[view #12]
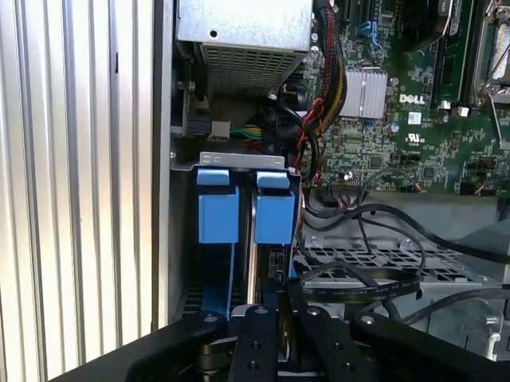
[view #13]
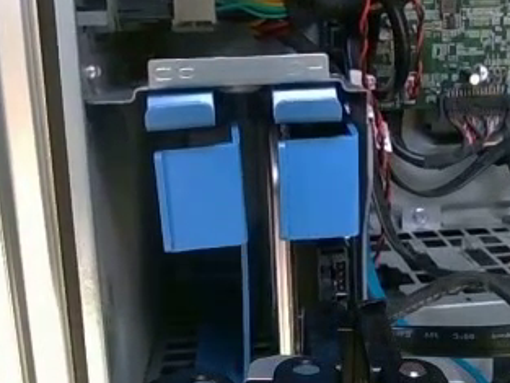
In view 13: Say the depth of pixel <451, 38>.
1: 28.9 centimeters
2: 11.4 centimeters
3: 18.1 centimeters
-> 1
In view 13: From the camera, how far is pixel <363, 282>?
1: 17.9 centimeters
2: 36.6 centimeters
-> 1
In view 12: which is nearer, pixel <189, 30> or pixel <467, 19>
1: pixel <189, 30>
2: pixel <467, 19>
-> 1
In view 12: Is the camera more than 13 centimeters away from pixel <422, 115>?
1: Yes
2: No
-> 1
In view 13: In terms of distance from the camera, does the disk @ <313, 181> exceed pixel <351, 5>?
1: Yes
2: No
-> 2
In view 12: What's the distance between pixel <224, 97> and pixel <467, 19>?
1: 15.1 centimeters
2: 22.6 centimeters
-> 2
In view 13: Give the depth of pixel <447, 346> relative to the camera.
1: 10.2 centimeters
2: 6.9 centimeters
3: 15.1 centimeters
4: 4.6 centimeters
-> 3
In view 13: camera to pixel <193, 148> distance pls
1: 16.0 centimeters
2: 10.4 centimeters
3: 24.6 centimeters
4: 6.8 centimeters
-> 1
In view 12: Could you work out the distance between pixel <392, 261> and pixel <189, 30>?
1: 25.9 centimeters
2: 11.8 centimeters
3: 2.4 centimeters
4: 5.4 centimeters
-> 1
